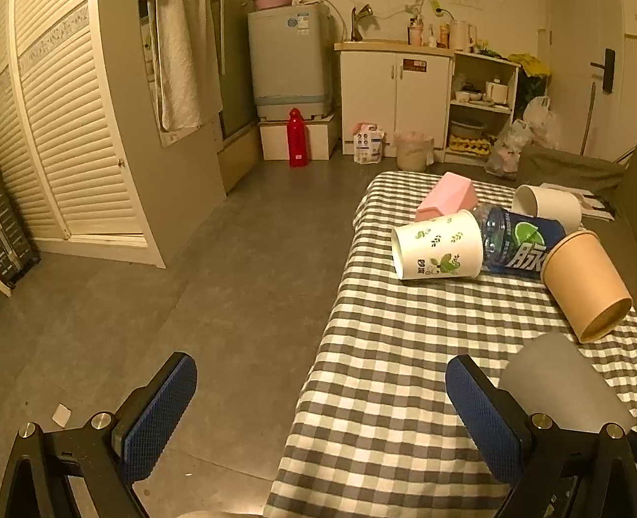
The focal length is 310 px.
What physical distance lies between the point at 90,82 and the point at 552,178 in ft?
5.93

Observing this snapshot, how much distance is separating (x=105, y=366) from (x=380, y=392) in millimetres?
988

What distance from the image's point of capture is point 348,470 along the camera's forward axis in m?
0.17

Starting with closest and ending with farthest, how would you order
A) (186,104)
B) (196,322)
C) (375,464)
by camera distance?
(375,464) → (196,322) → (186,104)

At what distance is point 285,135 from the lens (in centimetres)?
192.6

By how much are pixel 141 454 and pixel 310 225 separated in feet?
4.36

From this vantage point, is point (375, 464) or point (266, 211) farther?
point (266, 211)

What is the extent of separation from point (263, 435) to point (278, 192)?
4.177 feet

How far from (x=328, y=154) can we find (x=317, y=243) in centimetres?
96.2

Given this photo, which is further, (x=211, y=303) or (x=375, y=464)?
(x=211, y=303)

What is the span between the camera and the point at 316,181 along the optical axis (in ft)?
5.75

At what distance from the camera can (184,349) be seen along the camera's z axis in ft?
2.83

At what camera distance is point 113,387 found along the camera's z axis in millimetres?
735

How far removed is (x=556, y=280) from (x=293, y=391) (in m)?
0.69

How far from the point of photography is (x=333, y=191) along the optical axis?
163.1cm

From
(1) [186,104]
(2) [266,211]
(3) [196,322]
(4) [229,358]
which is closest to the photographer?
(4) [229,358]

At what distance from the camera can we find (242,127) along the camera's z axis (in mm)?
1800

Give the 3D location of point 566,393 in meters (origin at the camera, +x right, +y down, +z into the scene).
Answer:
(0.149, 0.079, 0.124)

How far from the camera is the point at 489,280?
0.980 feet

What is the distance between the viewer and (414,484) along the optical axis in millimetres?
151

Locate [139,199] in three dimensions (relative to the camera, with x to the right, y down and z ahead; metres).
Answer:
(-0.661, -0.225, 0.974)

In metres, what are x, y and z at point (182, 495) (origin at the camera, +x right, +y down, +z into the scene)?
(-0.331, 0.565, 0.517)

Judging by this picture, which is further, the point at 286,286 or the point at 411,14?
the point at 411,14
